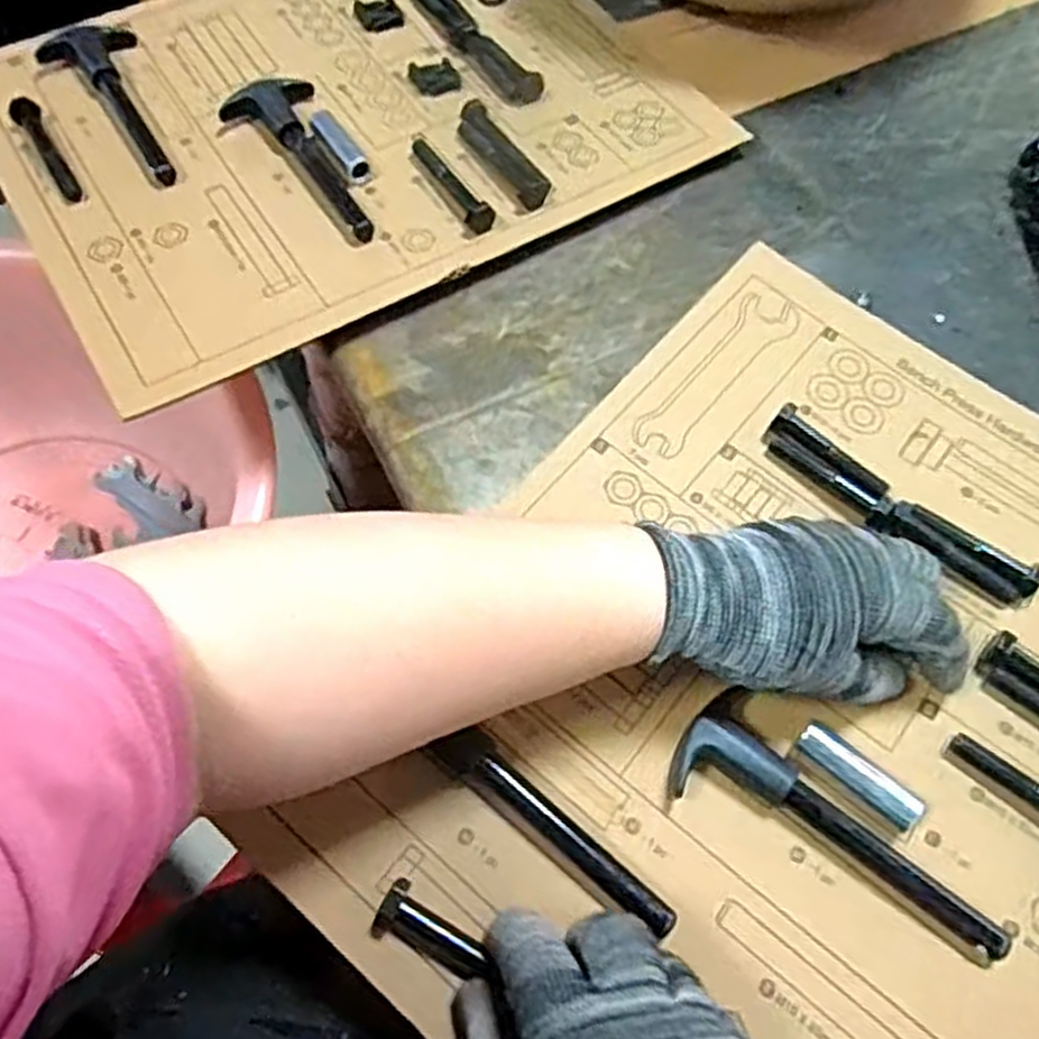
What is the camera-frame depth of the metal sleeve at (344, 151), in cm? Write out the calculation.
Opposite edges: (313, 113), (367, 179)
True size across the line of sight ≈ 4.8 cm
Size in the image = √((367 - 313)² + (179 - 113)²) = 85 px
Focal length ≈ 870 px
Distance from the camera = focal length × true size / size in the image = 870 × 4.8 / 85 = 49.1 cm
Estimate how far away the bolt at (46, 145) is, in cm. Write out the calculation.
Opposite edges: (14, 98), (82, 200)
True size across the line of sight ≈ 6.8 cm
Size in the image = √((82 - 14)² + (200 - 98)²) = 123 px
Distance from the camera = focal length × true size / size in the image = 870 × 6.8 / 123 = 48.1 cm
